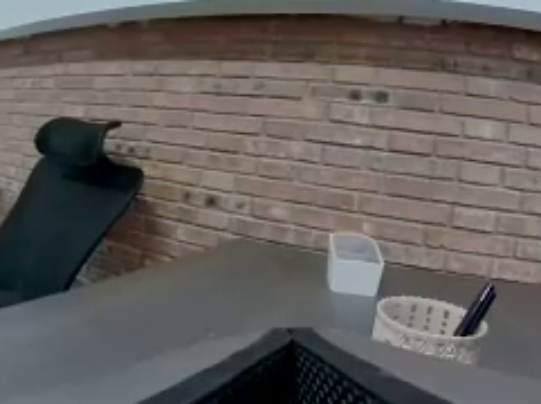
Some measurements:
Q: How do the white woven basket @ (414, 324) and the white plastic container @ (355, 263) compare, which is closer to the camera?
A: The white woven basket.
